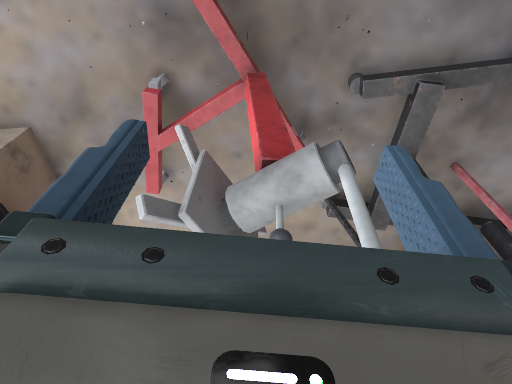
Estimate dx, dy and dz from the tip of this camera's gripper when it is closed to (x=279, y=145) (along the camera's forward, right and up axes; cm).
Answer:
(40.0, 3.5, 5.8)

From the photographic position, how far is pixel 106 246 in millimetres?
72

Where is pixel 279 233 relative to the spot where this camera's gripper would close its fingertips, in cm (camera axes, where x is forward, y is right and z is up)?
(23.9, 2.4, -6.9)

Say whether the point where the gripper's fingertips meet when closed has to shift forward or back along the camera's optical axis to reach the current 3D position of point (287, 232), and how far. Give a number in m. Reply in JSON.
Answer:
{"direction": "forward", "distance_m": 0.243}

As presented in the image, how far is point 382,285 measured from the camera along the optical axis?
70 millimetres

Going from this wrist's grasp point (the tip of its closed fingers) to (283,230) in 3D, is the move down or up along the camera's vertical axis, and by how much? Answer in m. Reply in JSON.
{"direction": "down", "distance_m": 0.066}

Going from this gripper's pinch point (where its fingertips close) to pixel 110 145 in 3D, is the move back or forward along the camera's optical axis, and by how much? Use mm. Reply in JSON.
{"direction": "back", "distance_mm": 30}

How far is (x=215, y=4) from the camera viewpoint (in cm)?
92.5

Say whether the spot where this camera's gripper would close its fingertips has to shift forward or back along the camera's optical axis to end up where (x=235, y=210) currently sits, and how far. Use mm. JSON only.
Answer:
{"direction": "forward", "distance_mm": 320}

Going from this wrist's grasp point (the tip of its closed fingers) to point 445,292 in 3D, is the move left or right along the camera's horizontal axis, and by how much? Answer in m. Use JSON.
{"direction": "right", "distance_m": 0.035}

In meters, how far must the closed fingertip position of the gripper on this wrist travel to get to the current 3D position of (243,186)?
0.325

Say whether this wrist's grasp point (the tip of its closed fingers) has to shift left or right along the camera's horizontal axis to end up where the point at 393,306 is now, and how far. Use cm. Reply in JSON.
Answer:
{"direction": "right", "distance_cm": 2.3}

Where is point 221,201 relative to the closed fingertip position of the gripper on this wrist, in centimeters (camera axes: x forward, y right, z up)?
(35.1, -5.7, -3.4)

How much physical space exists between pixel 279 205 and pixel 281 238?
0.073 m

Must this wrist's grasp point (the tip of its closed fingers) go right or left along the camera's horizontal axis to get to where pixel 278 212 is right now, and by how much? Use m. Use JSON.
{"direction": "right", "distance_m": 0.026}

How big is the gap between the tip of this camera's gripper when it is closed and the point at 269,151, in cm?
37.8

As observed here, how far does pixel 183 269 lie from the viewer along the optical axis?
0.226ft

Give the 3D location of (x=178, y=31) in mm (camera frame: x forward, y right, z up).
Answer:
(1100, -253, 523)
